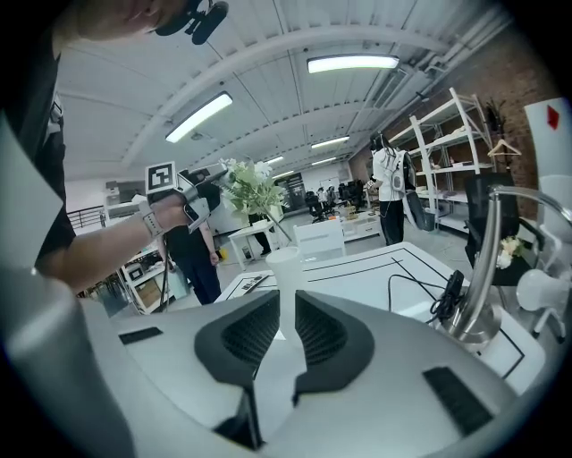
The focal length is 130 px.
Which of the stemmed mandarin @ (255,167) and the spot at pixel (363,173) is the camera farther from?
can't see any stemmed mandarin
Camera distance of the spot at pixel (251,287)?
~0.5m
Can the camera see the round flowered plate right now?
no
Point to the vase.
(283,267)
